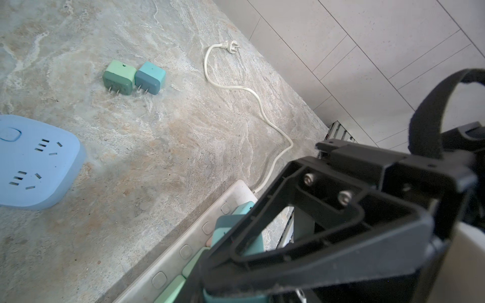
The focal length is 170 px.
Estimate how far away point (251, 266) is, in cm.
6.5
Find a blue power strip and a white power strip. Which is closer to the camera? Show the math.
Blue power strip: at (34, 162), depth ≈ 20.4 cm
White power strip: at (172, 264), depth ≈ 22.6 cm
Depths: 20.4 < 22.6
Closer: blue power strip
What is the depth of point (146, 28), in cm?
38.9
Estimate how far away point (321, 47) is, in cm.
51.4
